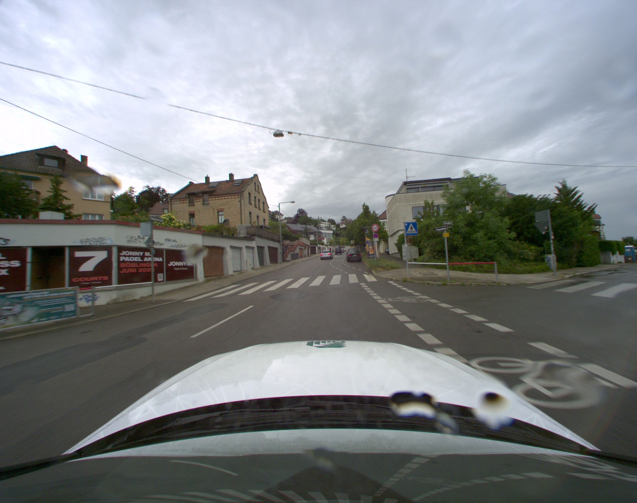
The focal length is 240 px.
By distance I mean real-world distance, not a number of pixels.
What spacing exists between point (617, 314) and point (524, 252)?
14628 millimetres

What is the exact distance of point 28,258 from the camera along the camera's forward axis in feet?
30.3

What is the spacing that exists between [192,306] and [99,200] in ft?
88.1

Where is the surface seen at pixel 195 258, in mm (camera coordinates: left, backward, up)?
(8347, -15616, -508)

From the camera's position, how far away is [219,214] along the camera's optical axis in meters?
35.8

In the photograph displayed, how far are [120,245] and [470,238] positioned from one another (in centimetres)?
2032

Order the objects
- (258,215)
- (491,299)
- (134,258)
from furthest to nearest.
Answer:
(258,215) > (134,258) > (491,299)

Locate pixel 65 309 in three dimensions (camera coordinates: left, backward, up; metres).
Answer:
(7.59, -7.04, -1.73)

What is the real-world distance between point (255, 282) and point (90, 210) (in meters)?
23.7

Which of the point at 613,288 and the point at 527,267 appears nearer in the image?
the point at 613,288

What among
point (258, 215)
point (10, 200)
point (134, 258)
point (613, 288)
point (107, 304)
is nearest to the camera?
point (613, 288)

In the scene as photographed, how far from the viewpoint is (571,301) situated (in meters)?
6.50

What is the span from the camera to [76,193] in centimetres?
2452

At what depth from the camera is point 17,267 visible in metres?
9.05

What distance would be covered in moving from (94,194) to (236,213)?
15156 mm

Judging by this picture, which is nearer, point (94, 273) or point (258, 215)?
point (94, 273)

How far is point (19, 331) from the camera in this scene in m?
6.27

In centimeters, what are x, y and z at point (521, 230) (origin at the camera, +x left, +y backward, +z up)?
(-1587, -1907, 157)

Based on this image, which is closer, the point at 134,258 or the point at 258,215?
the point at 134,258

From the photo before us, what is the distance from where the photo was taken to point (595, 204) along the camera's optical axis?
29967mm

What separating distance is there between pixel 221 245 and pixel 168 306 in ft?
35.0

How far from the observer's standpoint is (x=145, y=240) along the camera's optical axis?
463 inches

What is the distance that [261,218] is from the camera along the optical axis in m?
41.4
